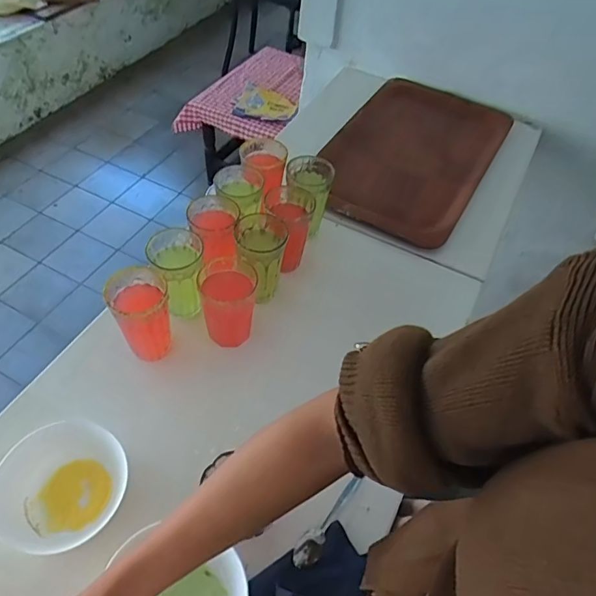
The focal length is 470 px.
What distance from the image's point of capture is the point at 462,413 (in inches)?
10.03

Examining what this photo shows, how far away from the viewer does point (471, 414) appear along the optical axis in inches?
9.93

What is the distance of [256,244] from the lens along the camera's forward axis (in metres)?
0.731

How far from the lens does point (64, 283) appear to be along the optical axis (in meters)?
1.811

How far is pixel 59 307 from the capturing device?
1.747 metres

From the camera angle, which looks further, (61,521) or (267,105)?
(267,105)

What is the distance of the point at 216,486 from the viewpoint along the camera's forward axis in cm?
32.7

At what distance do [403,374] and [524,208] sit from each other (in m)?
1.209

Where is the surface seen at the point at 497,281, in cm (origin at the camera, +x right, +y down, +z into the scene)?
(63.5, -5.0, 154.4)

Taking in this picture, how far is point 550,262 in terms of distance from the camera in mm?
1538

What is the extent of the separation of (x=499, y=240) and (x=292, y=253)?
2.734 feet

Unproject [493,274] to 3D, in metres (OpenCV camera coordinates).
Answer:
(0.613, -0.072, 1.519)

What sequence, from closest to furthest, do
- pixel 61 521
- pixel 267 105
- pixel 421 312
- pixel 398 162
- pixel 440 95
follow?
pixel 61 521
pixel 421 312
pixel 398 162
pixel 440 95
pixel 267 105

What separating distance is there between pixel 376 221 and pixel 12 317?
140.1 centimetres

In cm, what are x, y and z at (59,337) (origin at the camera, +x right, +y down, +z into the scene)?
(-89.5, 14.9, 171.1)

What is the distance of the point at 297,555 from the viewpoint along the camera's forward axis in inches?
21.24

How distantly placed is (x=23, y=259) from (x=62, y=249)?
0.154m

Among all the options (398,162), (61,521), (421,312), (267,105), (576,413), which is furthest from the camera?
(267,105)

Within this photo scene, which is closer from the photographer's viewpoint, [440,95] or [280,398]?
[280,398]

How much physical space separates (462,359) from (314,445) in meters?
0.121

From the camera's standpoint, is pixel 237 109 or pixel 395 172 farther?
pixel 237 109

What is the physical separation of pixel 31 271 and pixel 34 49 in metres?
1.311

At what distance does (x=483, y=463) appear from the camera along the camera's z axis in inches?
10.81
